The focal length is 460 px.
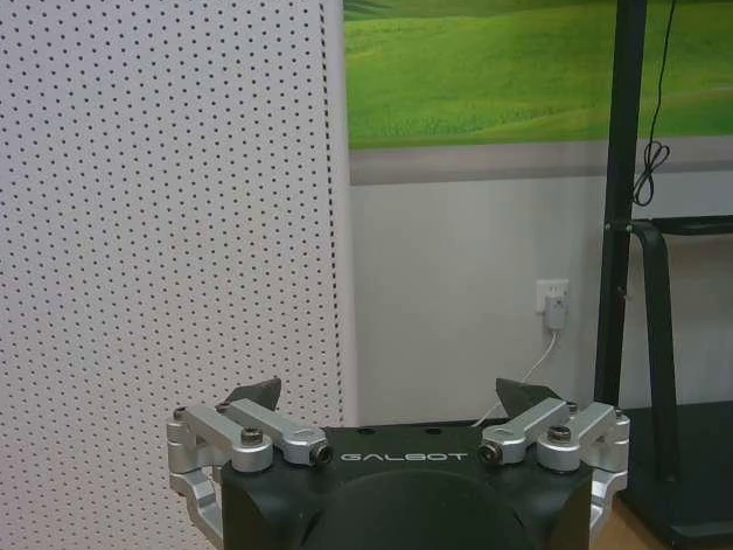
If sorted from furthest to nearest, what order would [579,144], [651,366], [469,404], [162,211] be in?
[469,404] → [579,144] → [651,366] → [162,211]

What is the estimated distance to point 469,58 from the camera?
1.08 metres

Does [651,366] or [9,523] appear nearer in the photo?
[9,523]

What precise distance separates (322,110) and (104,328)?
40.6 centimetres

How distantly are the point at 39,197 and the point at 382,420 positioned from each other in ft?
3.03

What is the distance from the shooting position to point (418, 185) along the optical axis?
1122mm

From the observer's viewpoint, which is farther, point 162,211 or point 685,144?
point 685,144

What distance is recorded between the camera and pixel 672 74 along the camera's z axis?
110.3 cm

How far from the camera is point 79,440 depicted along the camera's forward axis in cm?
63.5

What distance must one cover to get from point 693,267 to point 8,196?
1.44 metres

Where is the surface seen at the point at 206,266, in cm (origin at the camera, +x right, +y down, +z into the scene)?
(-21.0, -1.0, 60.3)

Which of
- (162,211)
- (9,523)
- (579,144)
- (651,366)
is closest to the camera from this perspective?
(162,211)

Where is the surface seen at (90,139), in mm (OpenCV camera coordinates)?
(-343, -168, 569)

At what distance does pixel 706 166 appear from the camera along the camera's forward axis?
1145 millimetres

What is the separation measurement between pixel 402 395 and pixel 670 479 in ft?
1.99

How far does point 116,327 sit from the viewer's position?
610 mm

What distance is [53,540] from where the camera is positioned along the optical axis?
2.161 feet

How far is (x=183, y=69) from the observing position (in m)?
0.56

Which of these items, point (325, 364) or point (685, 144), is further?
point (685, 144)

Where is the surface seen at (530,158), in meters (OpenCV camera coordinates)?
(0.398, -0.283, 1.123)

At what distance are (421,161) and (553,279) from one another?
0.45 meters

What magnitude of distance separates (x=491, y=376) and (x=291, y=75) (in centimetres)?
93.0

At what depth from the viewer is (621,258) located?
1.03m
